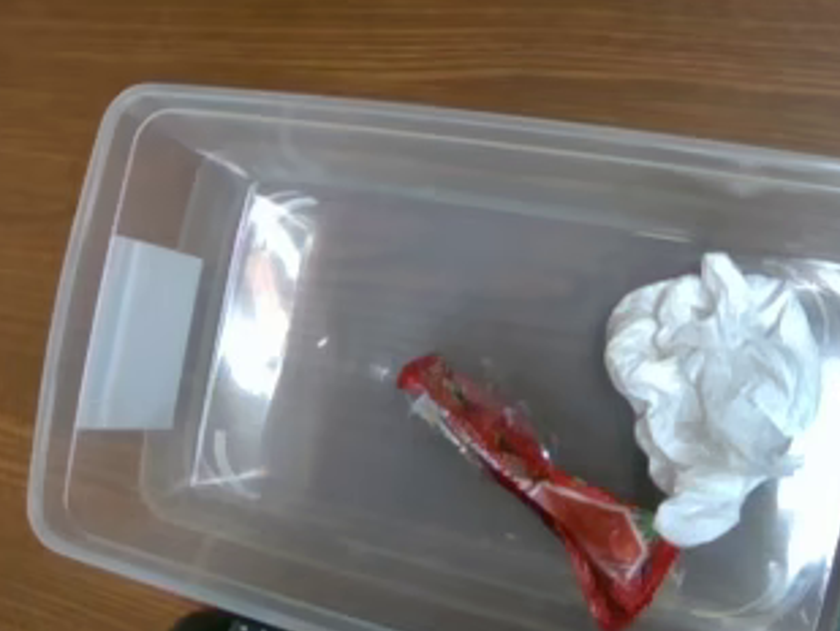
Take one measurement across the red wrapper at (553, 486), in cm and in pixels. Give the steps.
Real size ≈ 12.2 cm
Opposite edges: (455, 370), (650, 600)
Size in pixels = √((650 - 455)² + (600 - 370)²) = 302 px
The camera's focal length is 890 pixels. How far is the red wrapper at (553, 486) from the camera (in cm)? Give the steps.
Depth = focal length · real size / size in pixels = 890 · 12.2 / 302 = 36.0 cm
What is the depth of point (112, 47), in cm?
47.7
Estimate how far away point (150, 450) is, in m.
0.407
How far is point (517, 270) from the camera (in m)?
0.396
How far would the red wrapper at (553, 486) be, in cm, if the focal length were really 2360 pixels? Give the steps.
Depth = focal length · real size / size in pixels = 2360 · 12.2 / 302 = 95.3 cm
